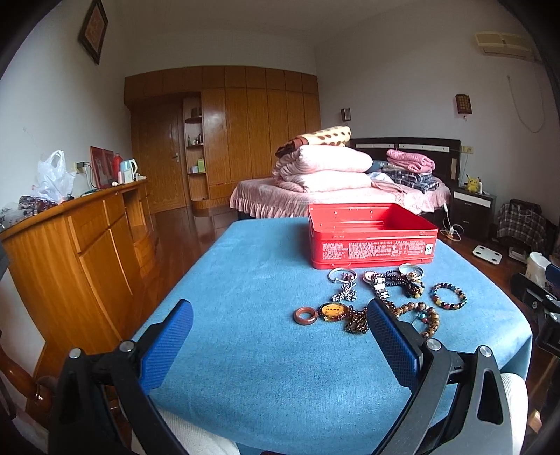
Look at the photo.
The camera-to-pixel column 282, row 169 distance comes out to 5.0ft.
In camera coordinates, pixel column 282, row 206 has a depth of 4.8ft.
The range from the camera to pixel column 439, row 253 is 1.2ft.
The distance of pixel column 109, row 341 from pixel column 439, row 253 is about 3.5ft.
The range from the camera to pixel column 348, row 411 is 0.4ft.
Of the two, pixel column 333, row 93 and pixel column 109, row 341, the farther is pixel column 333, row 93.
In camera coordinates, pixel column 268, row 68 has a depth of 10.0ft.
